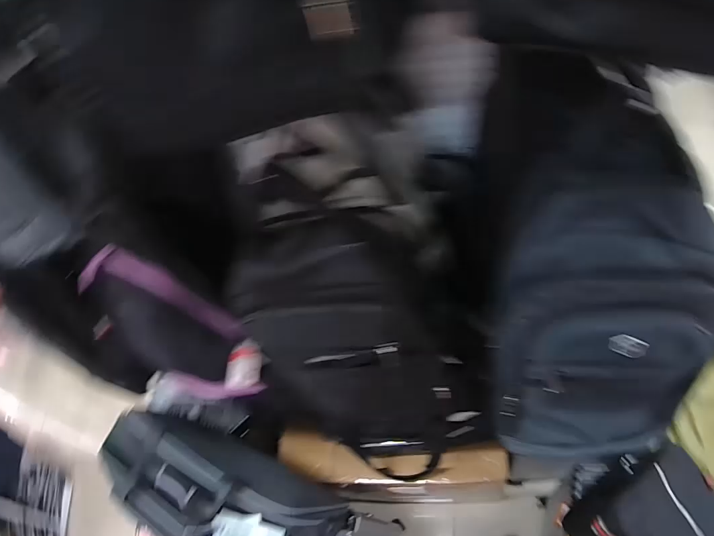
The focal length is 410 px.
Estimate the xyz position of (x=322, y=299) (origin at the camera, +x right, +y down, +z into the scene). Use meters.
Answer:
(-0.038, 0.033, 0.449)

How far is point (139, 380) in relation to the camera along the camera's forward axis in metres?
0.799

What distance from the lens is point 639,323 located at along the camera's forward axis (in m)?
0.329

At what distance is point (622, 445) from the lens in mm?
548

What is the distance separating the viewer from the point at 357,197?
19.03 inches

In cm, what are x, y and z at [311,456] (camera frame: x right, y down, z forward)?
(-13.2, 50.9, 103.8)

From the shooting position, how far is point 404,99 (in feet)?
1.747

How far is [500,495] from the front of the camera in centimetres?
120.6

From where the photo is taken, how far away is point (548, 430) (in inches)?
22.08

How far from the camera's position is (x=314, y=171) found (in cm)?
45.5

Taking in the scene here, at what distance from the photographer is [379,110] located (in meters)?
0.533
